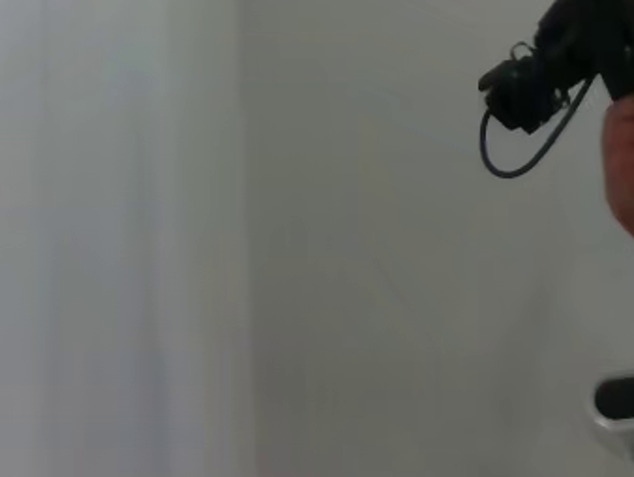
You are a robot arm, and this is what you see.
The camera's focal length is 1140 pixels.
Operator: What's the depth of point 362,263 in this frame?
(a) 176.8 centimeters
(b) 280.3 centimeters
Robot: a
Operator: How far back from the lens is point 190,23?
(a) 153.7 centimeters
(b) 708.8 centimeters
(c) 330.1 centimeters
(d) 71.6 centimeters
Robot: a
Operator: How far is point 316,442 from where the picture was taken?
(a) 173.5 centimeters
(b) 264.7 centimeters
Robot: a
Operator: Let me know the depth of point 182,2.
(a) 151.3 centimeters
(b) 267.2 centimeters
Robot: a
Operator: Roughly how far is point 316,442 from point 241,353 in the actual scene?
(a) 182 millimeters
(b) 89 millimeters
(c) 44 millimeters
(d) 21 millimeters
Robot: a
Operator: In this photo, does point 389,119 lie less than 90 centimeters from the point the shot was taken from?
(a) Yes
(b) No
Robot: b
